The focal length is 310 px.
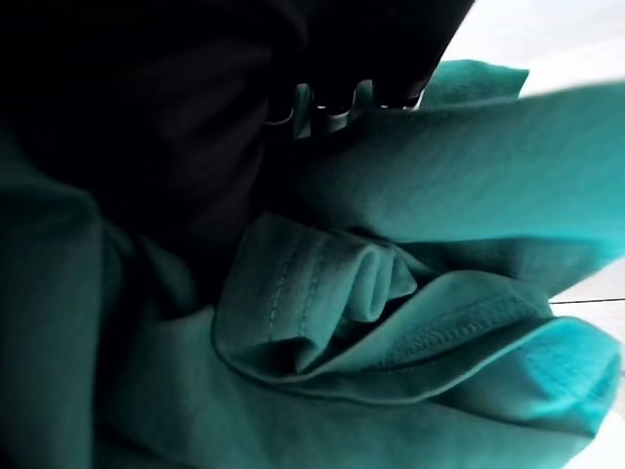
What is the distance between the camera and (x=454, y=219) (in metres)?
0.078

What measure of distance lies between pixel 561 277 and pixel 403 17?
0.092 metres

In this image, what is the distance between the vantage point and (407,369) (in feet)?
0.290

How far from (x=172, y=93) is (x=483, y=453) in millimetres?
116

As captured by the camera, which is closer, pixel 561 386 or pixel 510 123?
pixel 510 123

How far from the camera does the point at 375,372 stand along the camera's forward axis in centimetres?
8.6

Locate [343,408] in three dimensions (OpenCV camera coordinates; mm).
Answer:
(11, 40, 76)

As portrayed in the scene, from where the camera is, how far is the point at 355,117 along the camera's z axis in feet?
0.255

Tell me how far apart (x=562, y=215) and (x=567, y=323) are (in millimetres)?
41

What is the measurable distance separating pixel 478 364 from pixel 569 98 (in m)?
0.068

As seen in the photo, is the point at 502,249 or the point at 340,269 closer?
the point at 340,269

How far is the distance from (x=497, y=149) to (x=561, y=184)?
0.018m

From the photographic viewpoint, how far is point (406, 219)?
0.078 meters

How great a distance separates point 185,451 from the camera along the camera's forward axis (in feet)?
0.185

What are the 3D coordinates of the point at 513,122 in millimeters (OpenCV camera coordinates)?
(47, -28, 67)

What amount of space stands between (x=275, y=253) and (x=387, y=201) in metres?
0.031

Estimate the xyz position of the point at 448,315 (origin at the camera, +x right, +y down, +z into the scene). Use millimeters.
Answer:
(46, 20, 93)

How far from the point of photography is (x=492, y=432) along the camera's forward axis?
8.8 cm

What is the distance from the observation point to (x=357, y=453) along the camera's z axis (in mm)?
74

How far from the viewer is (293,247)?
72 millimetres

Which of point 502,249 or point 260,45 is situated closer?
point 260,45
